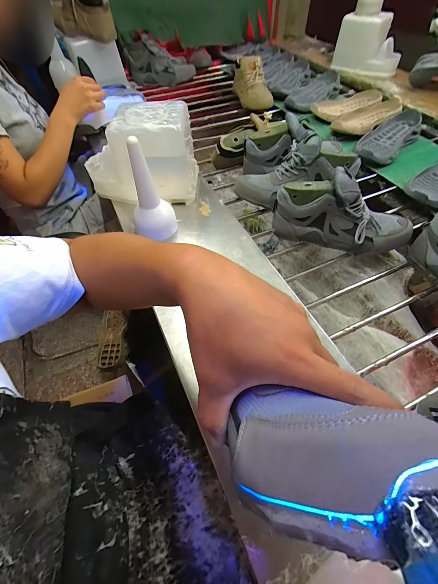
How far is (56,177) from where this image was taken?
662mm

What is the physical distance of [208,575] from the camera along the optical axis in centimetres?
36.3

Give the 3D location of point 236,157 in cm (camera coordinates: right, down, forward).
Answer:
(5.0, -38.9, 73.5)

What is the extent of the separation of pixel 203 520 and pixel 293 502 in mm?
377

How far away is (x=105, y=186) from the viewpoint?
24.02 inches

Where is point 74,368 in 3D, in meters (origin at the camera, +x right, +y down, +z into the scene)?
(-0.640, 0.338, 1.126)

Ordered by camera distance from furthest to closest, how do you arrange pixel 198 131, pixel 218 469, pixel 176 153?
pixel 198 131, pixel 176 153, pixel 218 469

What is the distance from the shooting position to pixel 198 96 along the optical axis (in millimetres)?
1053

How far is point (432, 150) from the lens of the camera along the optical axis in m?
0.79

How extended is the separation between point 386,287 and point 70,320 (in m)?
1.30

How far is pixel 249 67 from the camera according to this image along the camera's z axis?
0.92m

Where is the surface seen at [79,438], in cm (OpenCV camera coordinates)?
(-18.6, 19.5, 34.0)

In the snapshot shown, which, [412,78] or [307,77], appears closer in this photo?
[412,78]

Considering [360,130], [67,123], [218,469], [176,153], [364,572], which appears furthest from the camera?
[360,130]

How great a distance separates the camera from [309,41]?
134.6 cm

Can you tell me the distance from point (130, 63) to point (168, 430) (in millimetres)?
1522

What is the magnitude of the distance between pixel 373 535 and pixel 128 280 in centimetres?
23.6

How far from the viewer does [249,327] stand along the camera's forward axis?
0.16 meters

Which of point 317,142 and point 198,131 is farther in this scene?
point 198,131

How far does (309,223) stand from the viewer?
52.6 cm

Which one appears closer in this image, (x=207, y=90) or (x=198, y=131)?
(x=198, y=131)

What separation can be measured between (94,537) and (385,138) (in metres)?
1.12

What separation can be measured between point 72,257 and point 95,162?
43.4 cm
